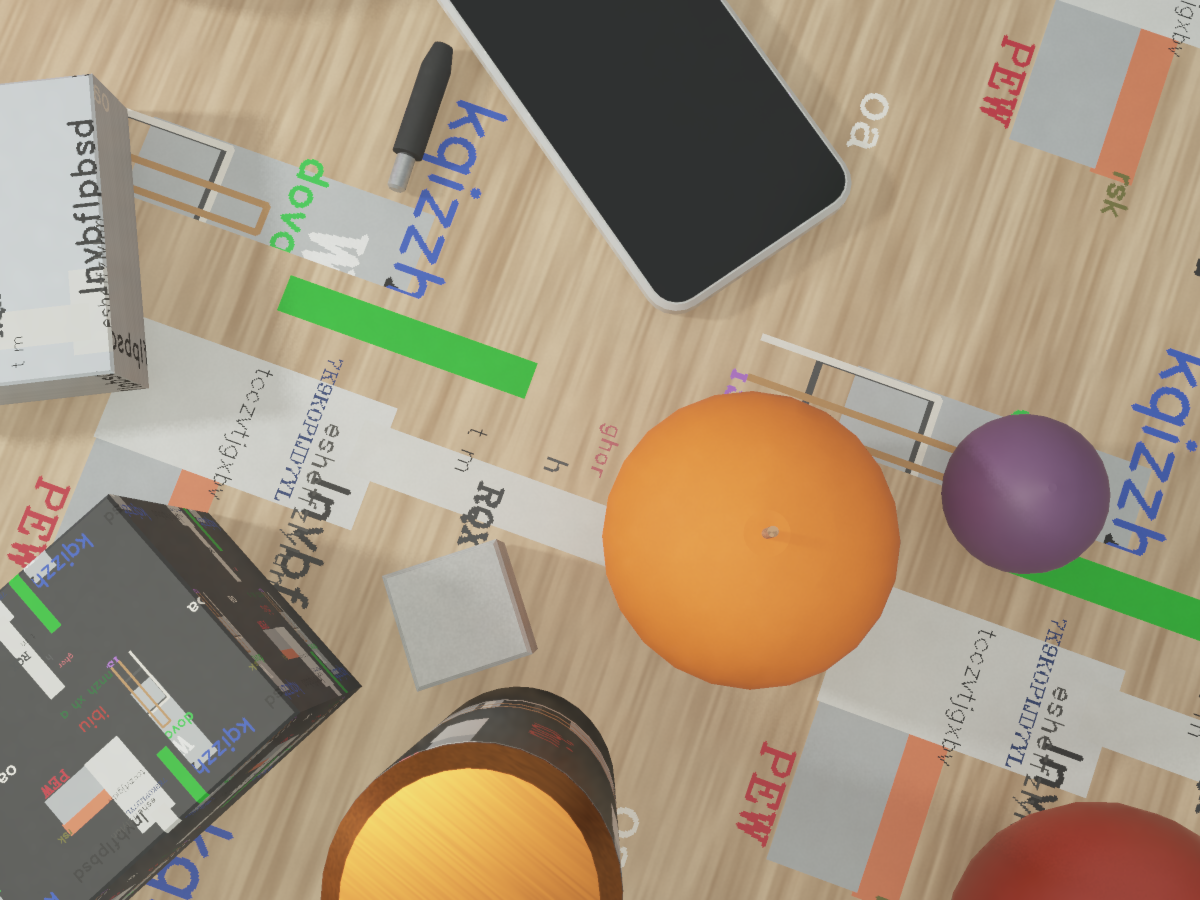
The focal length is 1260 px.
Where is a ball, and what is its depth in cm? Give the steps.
Location: (1025, 494)
Edges: (967, 435), (1083, 551)
Span in pixels = √((1083 - 967)² + (551 - 435)²) = 164 px
True span ≈ 4.1 cm
Depth = focal length · true span / span in pixels = 1260 · 4.1 / 164 = 31.5 cm
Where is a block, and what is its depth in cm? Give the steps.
Location: (460, 614)
Edges: (399, 633), (520, 594)
Span in pixels = √((520 - 399)² + (633 - 594)²) = 127 px
True span ≈ 3.3 cm
Depth = focal length · true span / span in pixels = 1260 · 3.3 / 127 = 32.7 cm
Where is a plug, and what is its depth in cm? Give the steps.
Location: (420, 113)
Edges: (395, 191), (444, 43)
Span in pixels = √((444 - 395)² + (191 - 43)²) = 156 px
True span ≈ 4.6 cm
Depth = focal length · true span / span in pixels = 1260 · 4.6 / 156 = 37.2 cm
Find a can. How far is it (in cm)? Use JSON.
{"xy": [487, 811], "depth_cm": 21.9}
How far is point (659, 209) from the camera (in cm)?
35.9
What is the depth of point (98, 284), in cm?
33.8
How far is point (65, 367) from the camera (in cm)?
33.5
